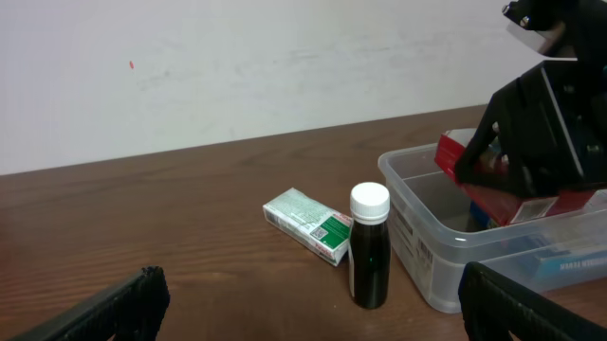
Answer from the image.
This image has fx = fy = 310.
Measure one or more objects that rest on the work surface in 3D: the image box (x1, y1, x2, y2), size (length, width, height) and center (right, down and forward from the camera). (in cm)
1. dark bottle with white cap: [349, 183, 391, 309]; [3.2, 3.0, 11.2]; [5.3, 6.8, 25.3] cm

